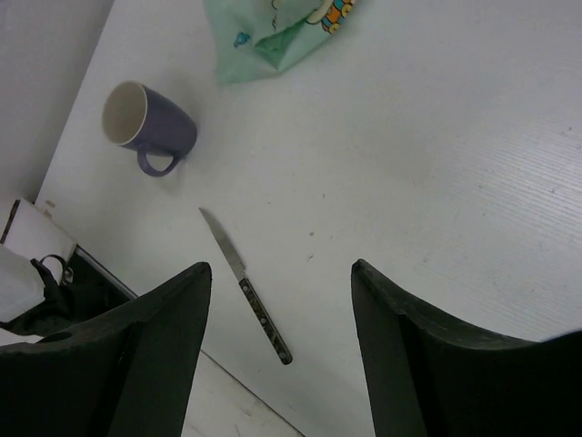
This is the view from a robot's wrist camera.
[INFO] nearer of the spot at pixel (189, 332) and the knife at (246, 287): The spot at pixel (189, 332)
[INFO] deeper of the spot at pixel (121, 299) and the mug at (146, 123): The spot at pixel (121, 299)
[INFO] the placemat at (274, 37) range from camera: 45.4 cm
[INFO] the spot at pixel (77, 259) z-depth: 59.7 cm
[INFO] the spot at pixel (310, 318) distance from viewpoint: 41.4 cm
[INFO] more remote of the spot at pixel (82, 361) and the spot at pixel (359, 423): The spot at pixel (359, 423)
